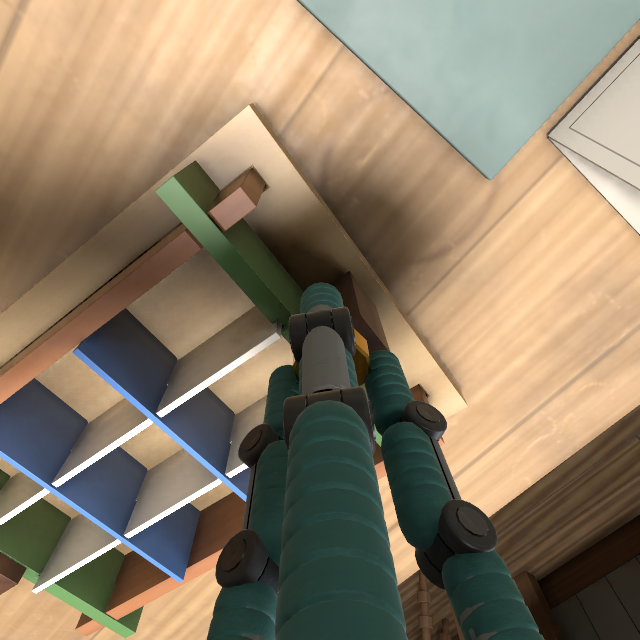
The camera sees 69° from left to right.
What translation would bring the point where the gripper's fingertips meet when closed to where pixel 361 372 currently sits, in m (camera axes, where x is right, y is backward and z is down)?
(0.011, -0.001, 0.002)

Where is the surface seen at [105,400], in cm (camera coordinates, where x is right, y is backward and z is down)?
(-15.2, -32.9, 5.7)

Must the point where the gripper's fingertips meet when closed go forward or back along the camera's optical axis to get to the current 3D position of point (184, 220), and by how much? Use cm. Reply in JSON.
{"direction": "forward", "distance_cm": 4.7}

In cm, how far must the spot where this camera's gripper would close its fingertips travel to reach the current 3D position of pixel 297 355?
4.5

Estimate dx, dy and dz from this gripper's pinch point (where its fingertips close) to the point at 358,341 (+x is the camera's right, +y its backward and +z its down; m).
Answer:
(0.010, 0.004, -0.010)

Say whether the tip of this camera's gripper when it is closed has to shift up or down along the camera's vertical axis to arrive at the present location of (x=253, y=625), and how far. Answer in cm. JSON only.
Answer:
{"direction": "down", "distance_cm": 5.2}

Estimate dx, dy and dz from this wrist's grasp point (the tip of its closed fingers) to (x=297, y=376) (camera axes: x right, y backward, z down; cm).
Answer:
(-1.3, -0.2, 0.4)

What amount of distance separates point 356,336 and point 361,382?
1.9cm

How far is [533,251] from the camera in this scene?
0.313 meters

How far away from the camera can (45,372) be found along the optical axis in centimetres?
31.7

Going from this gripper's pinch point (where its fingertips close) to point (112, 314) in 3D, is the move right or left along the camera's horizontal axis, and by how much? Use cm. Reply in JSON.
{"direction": "left", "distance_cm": 11.4}

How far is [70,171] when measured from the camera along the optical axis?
281 millimetres

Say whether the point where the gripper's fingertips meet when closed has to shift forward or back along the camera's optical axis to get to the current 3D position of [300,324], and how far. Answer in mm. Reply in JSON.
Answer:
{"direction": "back", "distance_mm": 43}

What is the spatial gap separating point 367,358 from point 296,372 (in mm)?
27

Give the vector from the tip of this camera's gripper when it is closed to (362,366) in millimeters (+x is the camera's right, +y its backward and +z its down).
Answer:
(12, 1, 0)

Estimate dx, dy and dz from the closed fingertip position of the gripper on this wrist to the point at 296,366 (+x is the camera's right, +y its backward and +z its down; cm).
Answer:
(-1.3, 0.1, 0.0)

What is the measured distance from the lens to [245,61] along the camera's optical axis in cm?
25.7

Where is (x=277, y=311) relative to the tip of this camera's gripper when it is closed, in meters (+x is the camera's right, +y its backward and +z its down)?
(-0.027, -0.070, -0.022)

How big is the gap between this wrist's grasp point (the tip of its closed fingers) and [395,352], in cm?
15.0
